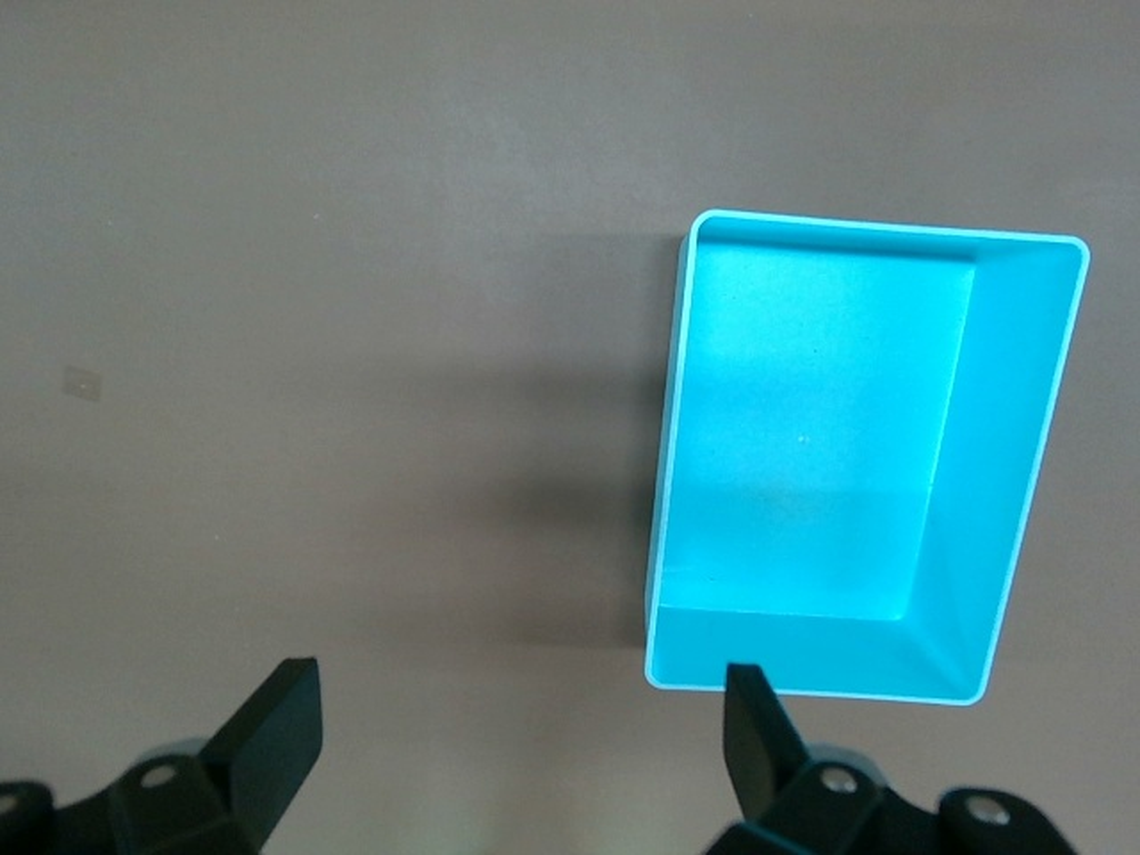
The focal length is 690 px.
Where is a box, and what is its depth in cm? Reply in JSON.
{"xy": [864, 369], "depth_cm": 53.1}
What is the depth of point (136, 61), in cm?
47.9
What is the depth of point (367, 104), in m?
0.486
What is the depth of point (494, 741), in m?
0.604
